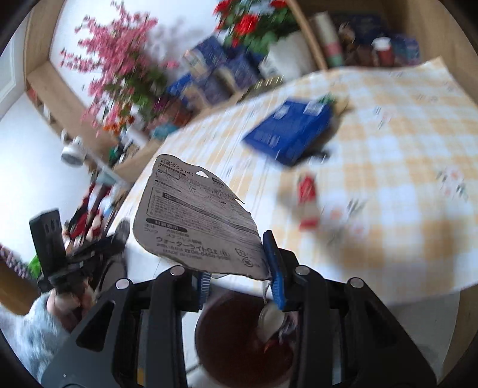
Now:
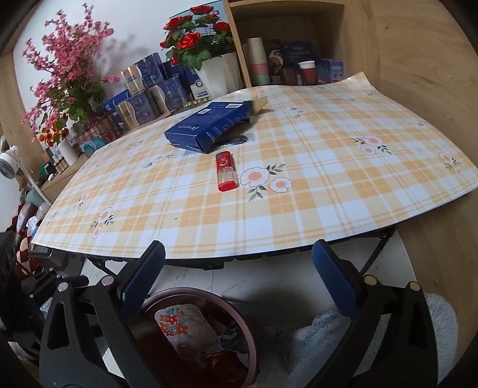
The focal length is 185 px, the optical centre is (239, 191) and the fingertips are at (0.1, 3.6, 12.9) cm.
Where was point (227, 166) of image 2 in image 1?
[310, 198]
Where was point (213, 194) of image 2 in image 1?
[294, 231]
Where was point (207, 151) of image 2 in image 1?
[288, 169]
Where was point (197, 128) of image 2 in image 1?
[277, 140]
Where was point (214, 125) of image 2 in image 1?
[295, 140]
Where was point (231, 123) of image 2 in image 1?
[313, 137]
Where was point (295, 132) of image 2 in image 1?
[380, 152]
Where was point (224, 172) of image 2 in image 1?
[306, 205]
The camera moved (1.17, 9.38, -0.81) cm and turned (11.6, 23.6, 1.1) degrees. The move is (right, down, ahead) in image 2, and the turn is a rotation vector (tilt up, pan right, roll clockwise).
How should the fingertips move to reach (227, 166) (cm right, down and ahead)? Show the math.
Same point in image 1: (310, 198)
Lens distortion: small
Corrected for the turn = (310, 198) rotated by (-11.6, -23.6, -1.1) degrees = (232, 234)
Disparity in y = 234 − 166 = 68 px
Pixels from centre = 234 − 191 = 43 px
Depth = (focal length × move down − pixels from centre × move ahead) ÷ disparity = (185 × 9.38 − 43 × (-0.81)) ÷ 68 = (1735.3 − (-34.83)) ÷ 68 = 1770.13 ÷ 68 = 26.0 cm
Right of the camera = (x − centre x) × depth ÷ focal length = (227 − 239) × 26.0 ÷ 185 = -1.7 cm
Down from the camera = (y − centre y) × depth ÷ focal length = (166 − 191) × 26.0 ÷ 185 = -3.5 cm
Offset = (right, down, depth) − fingertips = (-1.7, -3.5, 26.0) − (0.1, 3.6, 12.9) = (-1.8, -7.1, 13.1) cm
Is that point where the fingertips would close? no
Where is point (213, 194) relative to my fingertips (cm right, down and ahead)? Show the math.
Same point in image 1: (294, 231)
Lens distortion: small
Corrected for the turn = (294, 231) rotated by (-11.6, -23.6, -1.1) degrees = (218, 270)
Disparity in y = 270 − 194 = 76 px
Pixels from centre = 270 − 191 = 79 px
Depth = (focal length × move down − pixels from centre × move ahead) ÷ disparity = (185 × 9.38 − 79 × (-0.81)) ÷ 76 = (1735.3 − (-63.99)) ÷ 76 = 1799.29 ÷ 76 = 23.7 cm
Right of the camera = (x − centre x) × depth ÷ focal length = (213 − 239) × 23.7 ÷ 185 = -3.3 cm
Down from the camera = (y − centre y) × depth ÷ focal length = (194 − 191) × 23.7 ÷ 185 = 0.4 cm
Offset = (right, down, depth) − fingertips = (-3.3, 0.4, 23.7) − (0.1, 3.6, 12.9) = (-3.4, -3.2, 10.8) cm
Is that point where the fingertips would close? no
